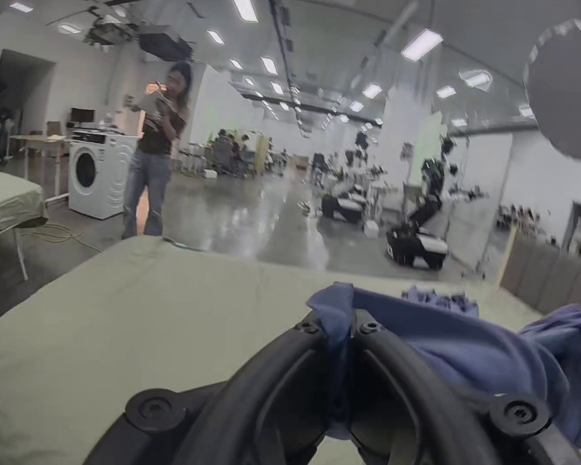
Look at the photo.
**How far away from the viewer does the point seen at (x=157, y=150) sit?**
5.1 feet

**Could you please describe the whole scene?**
A gripper in the foreground is holding a piece of blue fabric above a surface with a pale green covering. Behind it is a large, bright indoor space with a shiny floor, where a person in jeans stands near a white front-loading washing machine. Wheeled robots with dark arms are on the right, and there are rows of ceiling lights overhead.

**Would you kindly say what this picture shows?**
It shows a robotic gripper holding blue fabric over a pale green surface in a large workspace with robots, a washing machine and a person in the background.

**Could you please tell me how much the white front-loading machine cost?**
I can't tell its price from the photo.

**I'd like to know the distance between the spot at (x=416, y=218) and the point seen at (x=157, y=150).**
8.8 feet

